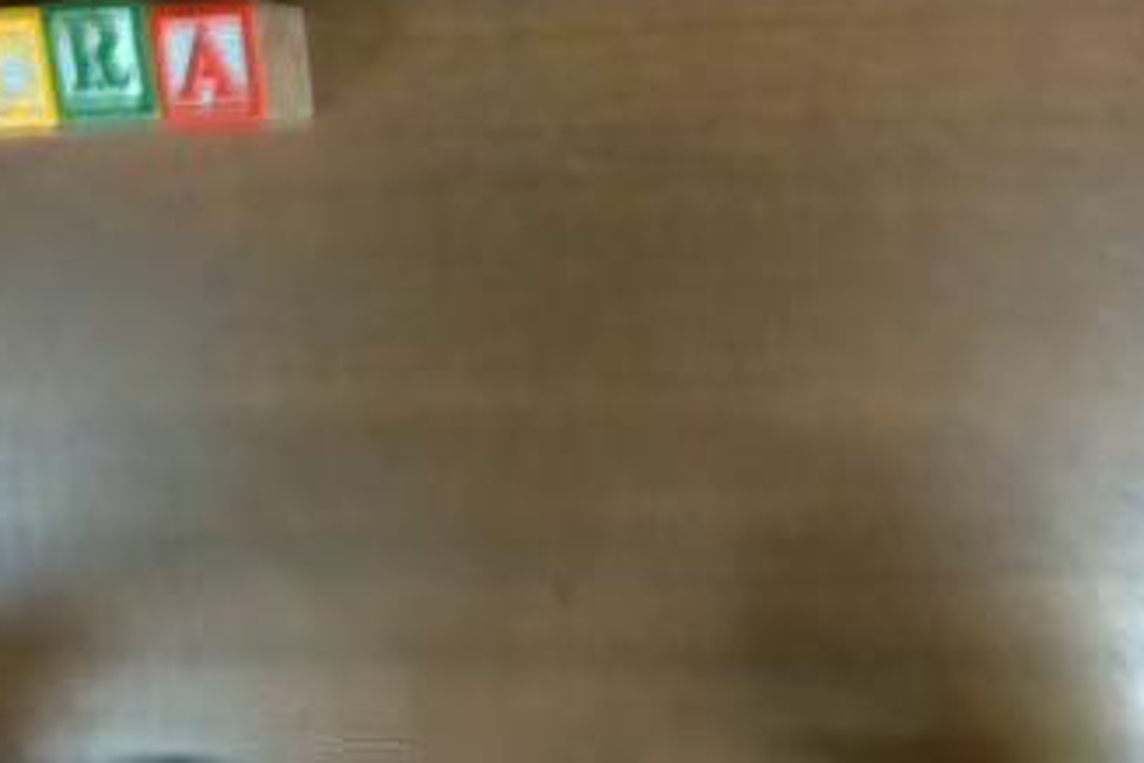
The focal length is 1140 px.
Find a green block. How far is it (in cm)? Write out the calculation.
Position in the image: (96, 29)
Endpoints: (92, 0), (106, 121)
Span in pixels = √((106 - 92)² + (121 - 0)²) = 122 px
Actual span ≈ 3.1 cm
Distance = focal length · actual span / span in pixels = 1140 · 3.1 / 122 = 29.0 cm
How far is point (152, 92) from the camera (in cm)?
29.7
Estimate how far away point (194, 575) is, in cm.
36.9
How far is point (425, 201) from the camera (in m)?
0.324
